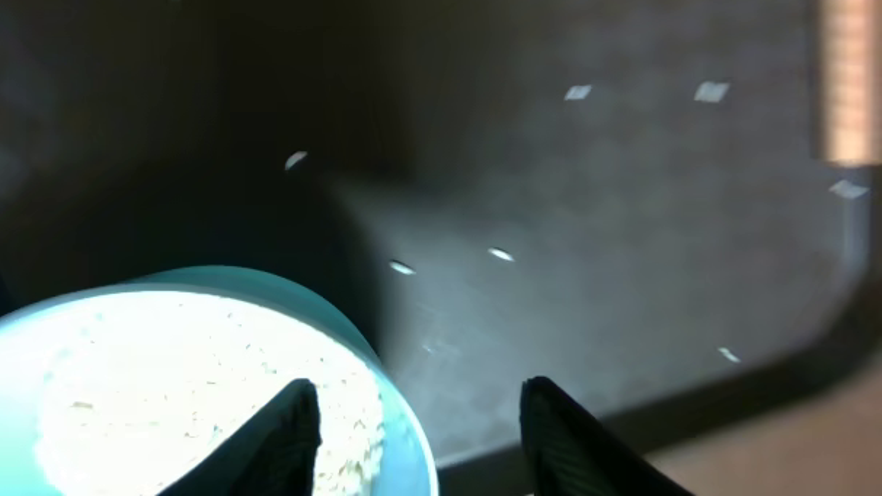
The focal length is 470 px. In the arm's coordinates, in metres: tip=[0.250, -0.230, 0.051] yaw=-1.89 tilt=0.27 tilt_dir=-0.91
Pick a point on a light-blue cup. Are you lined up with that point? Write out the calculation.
Light-blue cup: pixel (0, 464)
Where the gripper would land: (389, 302)
Offset right in the image ≈ -0.104 m
Offset up in the image ≈ -0.035 m
Image right, in the arm's axes = (cos(yaw), sin(yaw)) = (cos(-1.89), sin(-1.89)) = (-0.314, -0.949)
Image up, in the arm's axes = (-sin(yaw), cos(yaw)) = (0.949, -0.314)
Move = offset right × image right + offset up × image up = -0.104 × (-0.314, -0.949) + (-0.035) × (0.949, -0.314) = (-0.001, 0.110) m
Target = tip + move = (0.250, -0.230) + (-0.001, 0.110) = (0.249, -0.120) m
Length of the move = √((-0.001)² + 0.110²) = 0.110 m
Lined up (within 0.02 m)? 0.110 ≥ 0.02, so no
